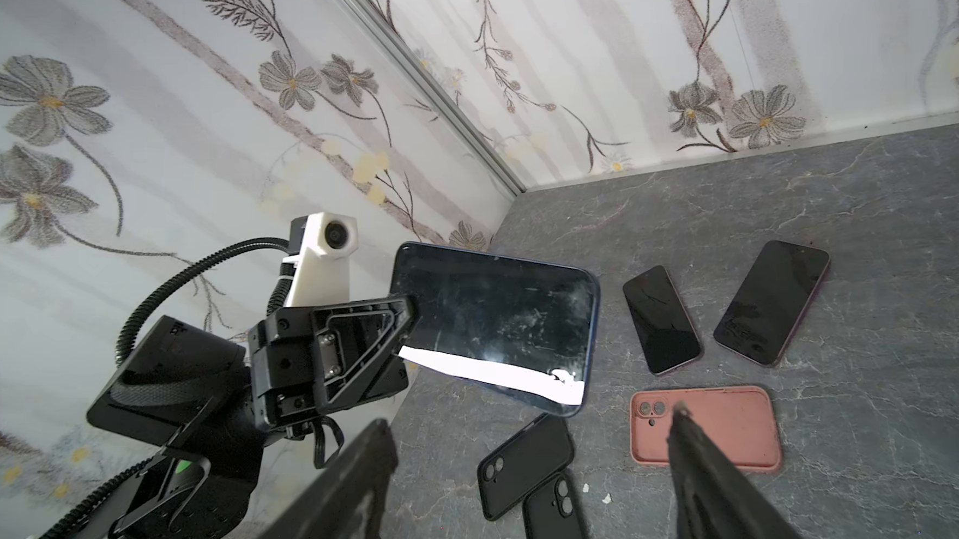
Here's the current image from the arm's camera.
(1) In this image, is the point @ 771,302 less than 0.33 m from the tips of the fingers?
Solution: No.
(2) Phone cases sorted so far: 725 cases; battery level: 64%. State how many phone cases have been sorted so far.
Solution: So far, 725 cases have been sorted.
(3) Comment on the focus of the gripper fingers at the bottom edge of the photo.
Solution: Blurry and out of focus.
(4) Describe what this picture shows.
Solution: A black robot arm's gripper holds a dark tablet-like device with a white strip over a grey marbled surface where two dark phones, a pink phone case and two black phone cases lie, with floral-patterned walls behind.
